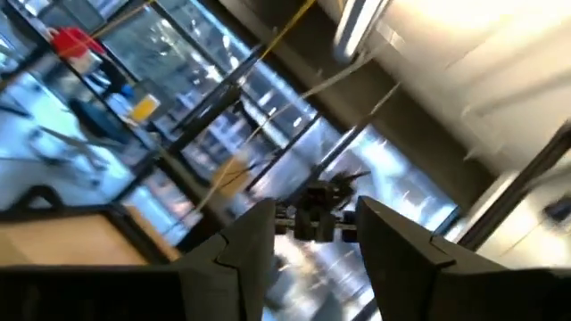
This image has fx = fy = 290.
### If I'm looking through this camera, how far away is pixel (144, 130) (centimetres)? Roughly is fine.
Approx. 221 cm.

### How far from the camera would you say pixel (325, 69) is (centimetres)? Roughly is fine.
Approx. 348 cm.

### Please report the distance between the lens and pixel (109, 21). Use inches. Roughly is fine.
Approx. 126 in.

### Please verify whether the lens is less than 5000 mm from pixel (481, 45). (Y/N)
Y.

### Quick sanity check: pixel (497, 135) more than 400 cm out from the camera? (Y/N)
N.

